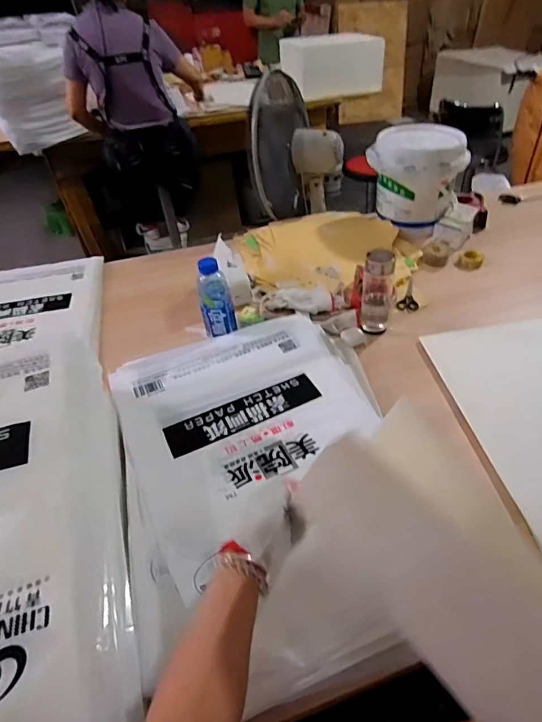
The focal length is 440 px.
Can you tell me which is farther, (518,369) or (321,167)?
(321,167)

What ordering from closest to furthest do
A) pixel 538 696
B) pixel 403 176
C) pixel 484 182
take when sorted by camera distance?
pixel 538 696 → pixel 403 176 → pixel 484 182

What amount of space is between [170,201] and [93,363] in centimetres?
165.0

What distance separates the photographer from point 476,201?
1337 millimetres

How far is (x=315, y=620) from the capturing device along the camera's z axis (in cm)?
52.3

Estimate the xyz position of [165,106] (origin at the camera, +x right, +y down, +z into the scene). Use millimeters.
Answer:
(-435, -1067, 1923)

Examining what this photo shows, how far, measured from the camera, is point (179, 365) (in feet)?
2.854

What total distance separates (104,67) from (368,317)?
160.4 centimetres

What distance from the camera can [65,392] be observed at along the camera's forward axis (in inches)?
23.90

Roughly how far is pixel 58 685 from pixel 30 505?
0.601ft

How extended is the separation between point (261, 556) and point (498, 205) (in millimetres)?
1449

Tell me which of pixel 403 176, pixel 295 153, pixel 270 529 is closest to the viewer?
pixel 270 529

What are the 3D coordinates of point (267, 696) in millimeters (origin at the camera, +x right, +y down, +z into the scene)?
(-3, 358, 452)

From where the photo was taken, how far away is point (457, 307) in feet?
3.414

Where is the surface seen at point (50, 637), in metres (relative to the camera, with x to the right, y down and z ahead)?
(-0.187, 0.237, 0.380)

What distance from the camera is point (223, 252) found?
1.110 meters

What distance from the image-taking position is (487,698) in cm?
36.7

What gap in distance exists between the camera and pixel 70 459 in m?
0.522

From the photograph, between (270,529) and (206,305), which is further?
(206,305)

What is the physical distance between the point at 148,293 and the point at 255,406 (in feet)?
1.790

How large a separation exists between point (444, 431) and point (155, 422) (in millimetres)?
522

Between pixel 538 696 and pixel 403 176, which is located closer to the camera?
pixel 538 696

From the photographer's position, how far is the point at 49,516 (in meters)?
0.467
